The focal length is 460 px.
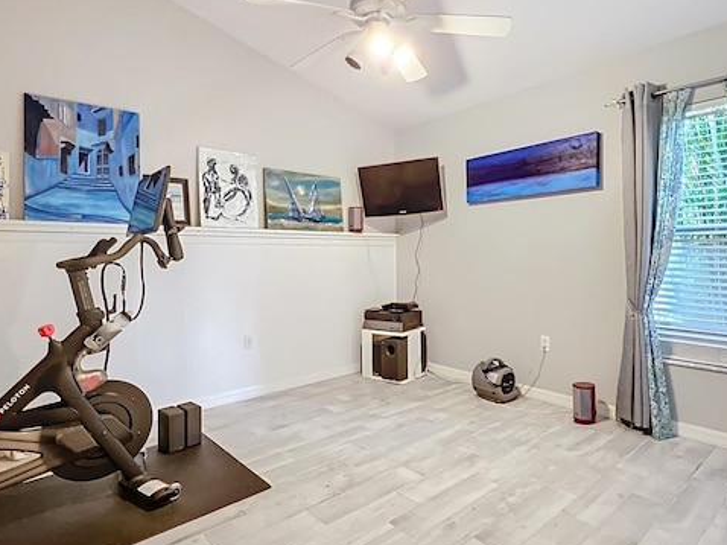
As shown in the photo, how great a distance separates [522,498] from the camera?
216cm

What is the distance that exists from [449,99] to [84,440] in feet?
11.5

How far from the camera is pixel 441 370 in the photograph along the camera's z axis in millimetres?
4363

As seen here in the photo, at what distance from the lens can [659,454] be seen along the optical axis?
2581mm

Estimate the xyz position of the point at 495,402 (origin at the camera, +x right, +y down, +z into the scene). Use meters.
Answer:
(1.01, 0.99, 3.52)

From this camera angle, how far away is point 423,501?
2.16 metres

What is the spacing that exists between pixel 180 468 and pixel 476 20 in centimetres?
276

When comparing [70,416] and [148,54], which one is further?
[148,54]

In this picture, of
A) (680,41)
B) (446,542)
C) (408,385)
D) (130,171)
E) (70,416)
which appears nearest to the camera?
(446,542)

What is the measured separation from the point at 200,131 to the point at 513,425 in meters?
3.12

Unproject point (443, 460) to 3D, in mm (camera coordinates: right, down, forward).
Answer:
(447, 1036, 2574)

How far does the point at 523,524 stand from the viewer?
195 cm

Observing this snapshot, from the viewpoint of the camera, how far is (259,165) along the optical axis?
3.91 m

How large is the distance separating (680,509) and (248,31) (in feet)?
13.2

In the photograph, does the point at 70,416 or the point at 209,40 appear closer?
the point at 70,416

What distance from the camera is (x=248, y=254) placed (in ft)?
12.5

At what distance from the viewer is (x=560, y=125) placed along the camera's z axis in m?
3.39

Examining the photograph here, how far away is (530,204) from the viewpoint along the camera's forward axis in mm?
3599

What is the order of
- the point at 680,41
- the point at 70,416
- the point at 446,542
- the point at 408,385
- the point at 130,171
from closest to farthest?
the point at 446,542, the point at 70,416, the point at 680,41, the point at 130,171, the point at 408,385

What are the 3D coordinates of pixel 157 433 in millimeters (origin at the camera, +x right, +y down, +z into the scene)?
(-1344, 1048, 3125)

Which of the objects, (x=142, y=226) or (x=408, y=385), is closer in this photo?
(x=142, y=226)

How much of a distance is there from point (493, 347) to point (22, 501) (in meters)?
3.20

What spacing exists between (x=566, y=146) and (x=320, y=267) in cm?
226
